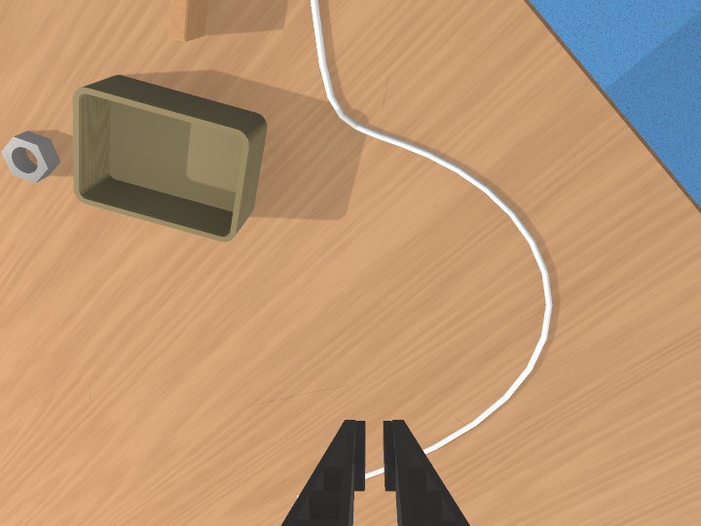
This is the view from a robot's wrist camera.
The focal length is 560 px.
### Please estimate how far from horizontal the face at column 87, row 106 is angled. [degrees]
90

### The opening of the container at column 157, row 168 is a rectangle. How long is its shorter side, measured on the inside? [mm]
61

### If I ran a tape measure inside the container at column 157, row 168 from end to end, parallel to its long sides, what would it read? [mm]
89

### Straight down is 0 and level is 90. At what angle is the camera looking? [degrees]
29

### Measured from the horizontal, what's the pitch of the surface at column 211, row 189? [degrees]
0

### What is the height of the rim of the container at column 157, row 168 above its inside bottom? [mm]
33

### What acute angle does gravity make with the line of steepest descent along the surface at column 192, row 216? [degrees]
0

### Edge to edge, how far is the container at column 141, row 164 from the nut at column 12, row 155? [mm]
30

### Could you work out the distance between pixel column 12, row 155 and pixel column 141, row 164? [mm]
78

